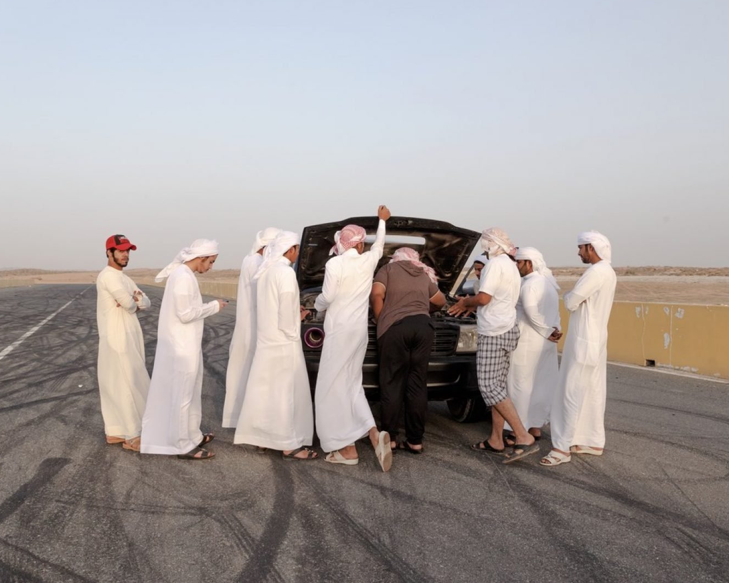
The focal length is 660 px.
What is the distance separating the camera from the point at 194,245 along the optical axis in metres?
5.27

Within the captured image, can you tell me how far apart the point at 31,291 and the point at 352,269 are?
153 feet

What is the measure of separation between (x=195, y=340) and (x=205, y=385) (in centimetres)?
336

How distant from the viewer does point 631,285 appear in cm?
3669

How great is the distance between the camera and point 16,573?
3.09m

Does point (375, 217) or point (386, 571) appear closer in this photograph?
point (386, 571)

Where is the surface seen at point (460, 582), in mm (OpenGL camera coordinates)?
(446, -1351, -3067)

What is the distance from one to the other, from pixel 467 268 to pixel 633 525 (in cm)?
396

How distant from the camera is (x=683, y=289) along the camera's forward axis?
33.2 m

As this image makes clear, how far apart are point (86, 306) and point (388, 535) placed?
86.1ft

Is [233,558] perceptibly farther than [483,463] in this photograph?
No

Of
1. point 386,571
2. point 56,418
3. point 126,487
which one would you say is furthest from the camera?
point 56,418

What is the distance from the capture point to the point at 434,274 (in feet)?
21.8

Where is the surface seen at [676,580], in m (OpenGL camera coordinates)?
(1.48, -1.37, -3.14)

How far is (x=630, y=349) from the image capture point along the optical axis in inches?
425

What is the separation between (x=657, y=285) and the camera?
36.1m

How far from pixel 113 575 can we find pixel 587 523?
8.45 ft

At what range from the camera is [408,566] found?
324 centimetres

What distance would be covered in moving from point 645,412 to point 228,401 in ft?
14.2

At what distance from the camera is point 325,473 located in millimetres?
4886

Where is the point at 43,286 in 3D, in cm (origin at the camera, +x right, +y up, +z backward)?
(-3134, 50, -6482)

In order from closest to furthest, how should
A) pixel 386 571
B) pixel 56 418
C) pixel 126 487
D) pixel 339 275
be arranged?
pixel 386 571
pixel 126 487
pixel 339 275
pixel 56 418

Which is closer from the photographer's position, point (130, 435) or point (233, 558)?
point (233, 558)
